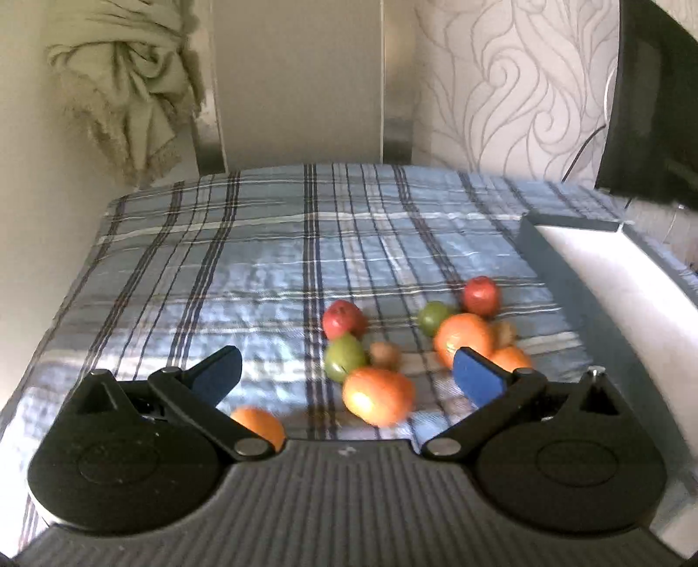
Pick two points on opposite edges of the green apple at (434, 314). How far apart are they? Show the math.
Physical size ≈ 2.6 cm
Endpoints: (420, 330), (445, 303)
Size in pixels = √((445 - 420)² + (330 - 303)²) = 37 px
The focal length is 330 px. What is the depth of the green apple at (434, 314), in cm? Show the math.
Distance = focal length × physical size / size in pixels = 330 × 2.6 / 37 = 23.2 cm
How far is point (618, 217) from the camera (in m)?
0.415
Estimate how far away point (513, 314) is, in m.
0.247
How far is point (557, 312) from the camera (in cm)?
24.4
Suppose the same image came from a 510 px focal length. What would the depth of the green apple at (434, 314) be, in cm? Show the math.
Distance = focal length × physical size / size in pixels = 510 × 2.6 / 37 = 35.8 cm
